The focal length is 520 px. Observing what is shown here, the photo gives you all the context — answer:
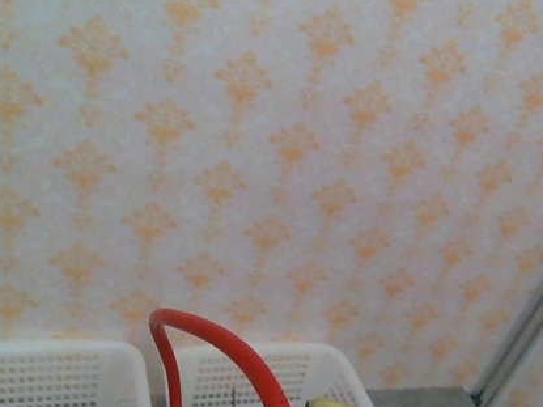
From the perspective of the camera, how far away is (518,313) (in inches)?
32.77

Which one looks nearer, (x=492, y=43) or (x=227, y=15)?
(x=227, y=15)

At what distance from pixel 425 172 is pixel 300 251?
0.19 metres

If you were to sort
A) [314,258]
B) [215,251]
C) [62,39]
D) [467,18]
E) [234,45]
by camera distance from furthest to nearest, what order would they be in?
[314,258] > [215,251] > [467,18] > [234,45] > [62,39]

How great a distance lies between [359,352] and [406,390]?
0.476ft

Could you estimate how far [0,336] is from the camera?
2.050 feet

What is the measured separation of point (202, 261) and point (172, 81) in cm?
22.2

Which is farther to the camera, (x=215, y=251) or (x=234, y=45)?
(x=215, y=251)

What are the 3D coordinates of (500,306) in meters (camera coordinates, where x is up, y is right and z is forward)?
(-0.170, 0.377, 0.813)

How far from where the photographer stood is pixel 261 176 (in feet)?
1.95

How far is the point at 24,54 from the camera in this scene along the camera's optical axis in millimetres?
480

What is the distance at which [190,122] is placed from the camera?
21.46 inches

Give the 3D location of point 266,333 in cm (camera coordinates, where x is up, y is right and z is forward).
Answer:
(-18.4, -0.7, 72.1)

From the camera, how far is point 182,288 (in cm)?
65.0

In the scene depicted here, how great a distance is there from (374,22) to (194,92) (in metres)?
0.20

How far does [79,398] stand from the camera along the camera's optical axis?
2.167 ft

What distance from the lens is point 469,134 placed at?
0.63 m

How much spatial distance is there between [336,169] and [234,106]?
14.6cm

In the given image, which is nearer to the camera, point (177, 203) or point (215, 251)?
point (177, 203)

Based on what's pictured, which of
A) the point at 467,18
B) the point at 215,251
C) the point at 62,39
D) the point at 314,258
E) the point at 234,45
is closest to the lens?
the point at 62,39

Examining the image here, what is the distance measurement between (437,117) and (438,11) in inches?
4.73

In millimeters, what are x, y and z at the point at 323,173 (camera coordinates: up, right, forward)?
(35, 63, 611)

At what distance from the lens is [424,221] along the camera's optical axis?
2.245 feet
